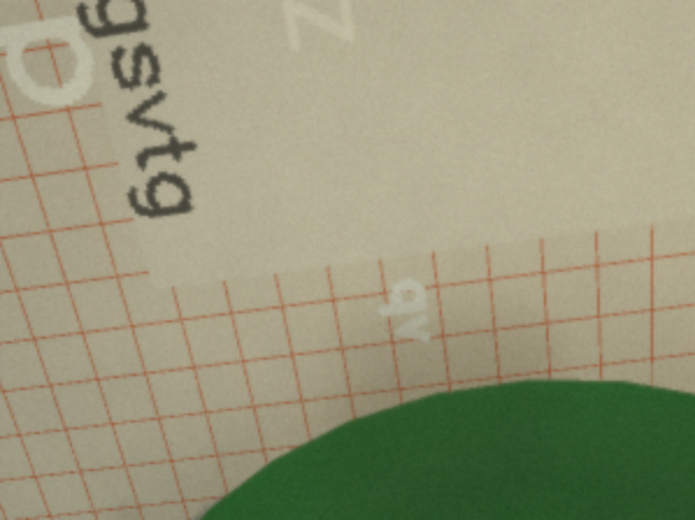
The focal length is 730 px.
### Calculate the distance from the spot at (333,451) to the spot at (217,212). [m]
The actual distance between the spot at (333,451) and the spot at (217,212) is close to 0.056 m.

### Please give distance of the spot at (445,381) from the spot at (579,363). [m]
Measured point to point, the spot at (445,381) and the spot at (579,363) are 0.031 m apart.

### Need depth of the spot at (579,363) from the camera. [m]
In this image, the depth of the spot at (579,363) is roughly 0.160 m.

### how far apart the spot at (466,19) and the spot at (61,221)
[m]
Between the spot at (466,19) and the spot at (61,221), the distance is 0.093 m.

### camera to the spot at (61,221) distance pls
[m]
Seen from the camera, the spot at (61,221) lies at a depth of 0.163 m.

### How far does the spot at (333,451) lie from the point of view of this shot, in m?
The camera sees the spot at (333,451) at a depth of 0.145 m.

### Tell me if the spot at (217,212) is nearer to the camera than 0.2 m. Reply YES or NO.
YES

